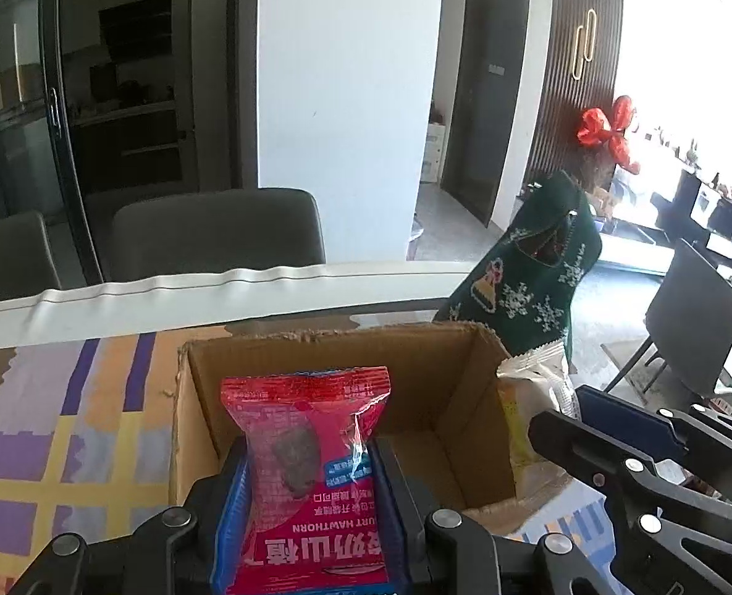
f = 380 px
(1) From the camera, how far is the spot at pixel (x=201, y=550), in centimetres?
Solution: 5.9
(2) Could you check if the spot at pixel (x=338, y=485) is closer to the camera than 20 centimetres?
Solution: Yes.
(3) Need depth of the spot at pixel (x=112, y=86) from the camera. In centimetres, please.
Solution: 241.0
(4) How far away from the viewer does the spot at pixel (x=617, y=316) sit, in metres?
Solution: 2.145
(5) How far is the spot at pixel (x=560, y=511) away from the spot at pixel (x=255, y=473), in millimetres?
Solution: 370
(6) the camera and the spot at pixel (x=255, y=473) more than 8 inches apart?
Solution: No.
